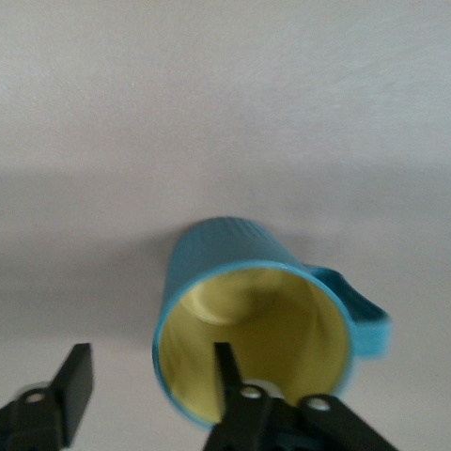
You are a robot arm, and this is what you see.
How far am I from the cup at [253, 319], measured at the fingertips? Answer in a sentence. -> It measures 10.6 centimetres.
